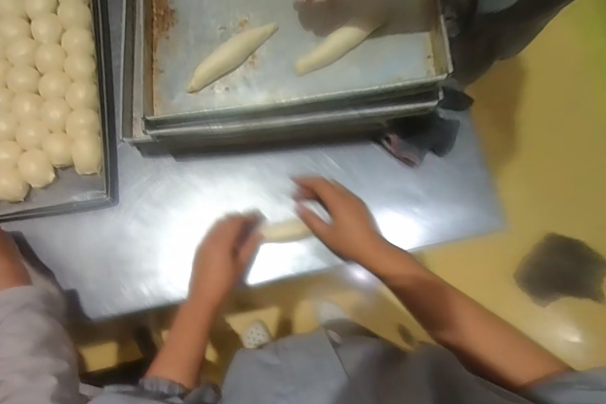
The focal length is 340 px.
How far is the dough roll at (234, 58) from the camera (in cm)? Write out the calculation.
Endpoints: (187, 89), (275, 23)
True size ≈ 14.9 cm
Size in the image = √((275 - 187)² + (89 - 23)²) = 110 px
Depth = focal length · true size / size in the image = 340 · 14.9 / 110 = 46.1 cm
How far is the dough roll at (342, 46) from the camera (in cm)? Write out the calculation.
Endpoints: (296, 74), (378, 16)
True size ≈ 12.8 cm
Size in the image = √((378 - 296)² + (74 - 16)²) = 100 px
Depth = focal length · true size / size in the image = 340 · 12.8 / 100 = 43.5 cm
